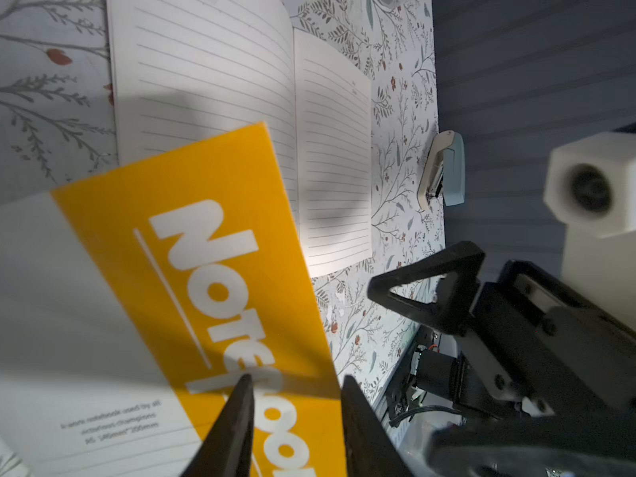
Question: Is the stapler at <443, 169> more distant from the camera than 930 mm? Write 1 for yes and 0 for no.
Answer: 0

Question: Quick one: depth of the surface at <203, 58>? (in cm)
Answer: 16.1

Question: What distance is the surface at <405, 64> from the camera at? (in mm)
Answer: 417

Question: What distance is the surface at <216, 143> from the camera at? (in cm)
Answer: 7.1

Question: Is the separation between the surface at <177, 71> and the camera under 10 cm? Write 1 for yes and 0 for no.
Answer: 0

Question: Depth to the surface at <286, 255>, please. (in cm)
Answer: 8.3

